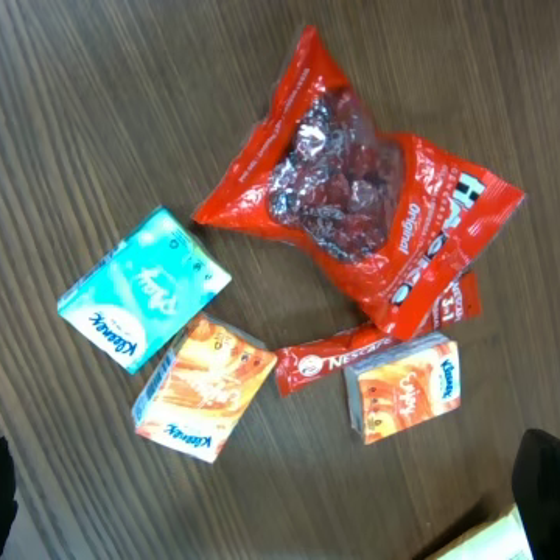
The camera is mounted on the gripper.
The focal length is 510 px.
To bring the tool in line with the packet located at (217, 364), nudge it left.
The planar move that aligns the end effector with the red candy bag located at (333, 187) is 3.6 cm to the right and 0.0 cm up.
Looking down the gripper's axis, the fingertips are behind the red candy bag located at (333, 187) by 18.6 cm.
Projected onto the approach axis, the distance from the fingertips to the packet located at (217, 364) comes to 15.7 cm.
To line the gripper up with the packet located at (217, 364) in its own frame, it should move 2.5 cm to the left and 9.0 cm down.
